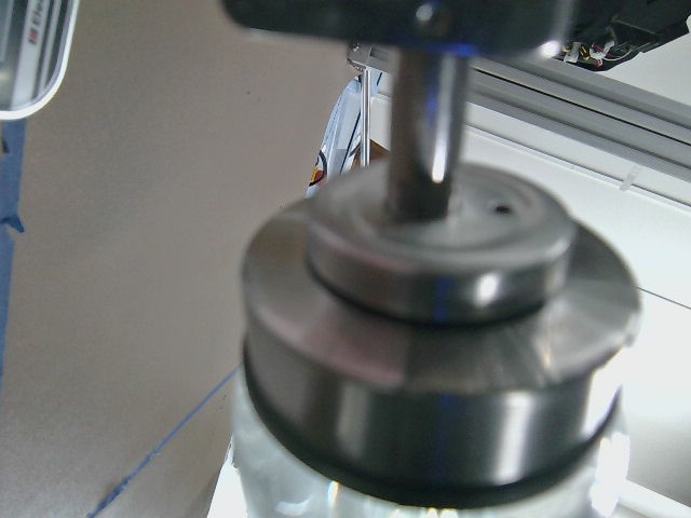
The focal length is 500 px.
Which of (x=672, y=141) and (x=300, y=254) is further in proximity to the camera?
(x=672, y=141)

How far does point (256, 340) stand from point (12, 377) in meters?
0.143

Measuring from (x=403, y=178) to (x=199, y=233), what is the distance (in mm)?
230

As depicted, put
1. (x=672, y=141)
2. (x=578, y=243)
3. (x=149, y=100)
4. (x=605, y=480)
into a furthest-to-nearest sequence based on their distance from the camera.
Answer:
(x=672, y=141) > (x=605, y=480) > (x=149, y=100) > (x=578, y=243)

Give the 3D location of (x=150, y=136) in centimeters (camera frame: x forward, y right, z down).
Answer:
(25.8, -10.2, -6.3)

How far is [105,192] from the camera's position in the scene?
0.242 meters

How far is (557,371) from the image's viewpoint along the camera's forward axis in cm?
16.0

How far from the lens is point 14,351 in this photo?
0.741ft

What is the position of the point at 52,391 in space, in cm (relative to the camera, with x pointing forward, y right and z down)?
(26.6, -15.7, 7.2)

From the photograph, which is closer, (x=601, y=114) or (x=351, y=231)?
(x=351, y=231)

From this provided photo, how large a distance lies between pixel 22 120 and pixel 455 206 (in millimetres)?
161

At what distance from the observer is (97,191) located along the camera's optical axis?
0.777 feet

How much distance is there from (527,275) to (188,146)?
0.216 meters

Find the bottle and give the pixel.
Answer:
[432, 325]

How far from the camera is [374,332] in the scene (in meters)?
0.156

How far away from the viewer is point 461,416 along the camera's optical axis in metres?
0.144

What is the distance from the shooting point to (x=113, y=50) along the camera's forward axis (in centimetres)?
21.0

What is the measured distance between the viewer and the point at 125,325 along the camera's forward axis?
311 millimetres
